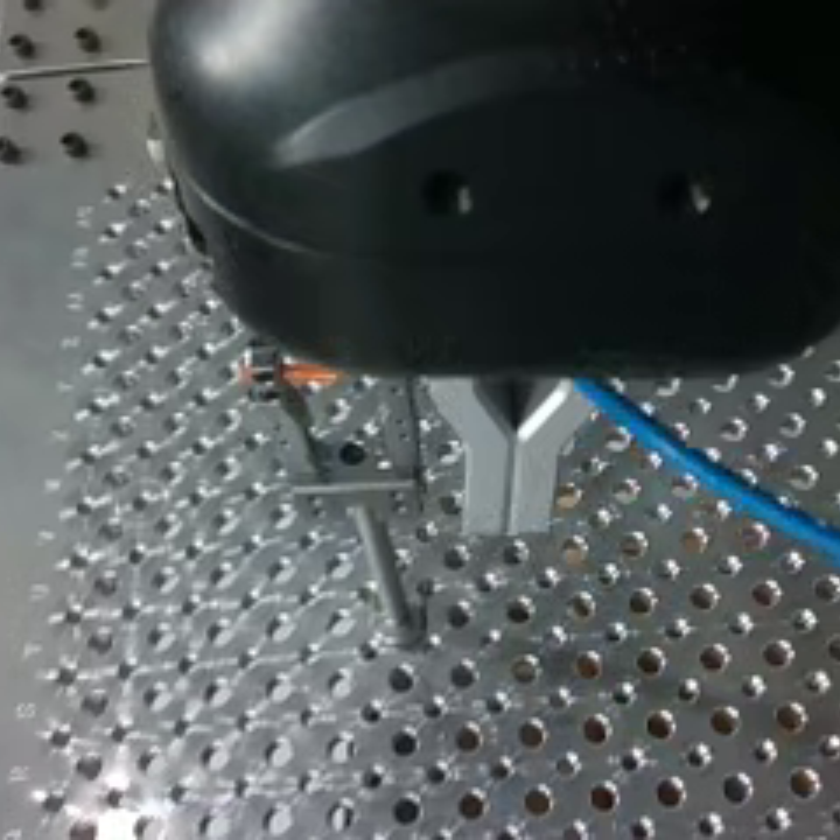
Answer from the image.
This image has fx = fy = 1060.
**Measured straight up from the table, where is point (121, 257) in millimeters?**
0 mm

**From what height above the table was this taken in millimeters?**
342 mm

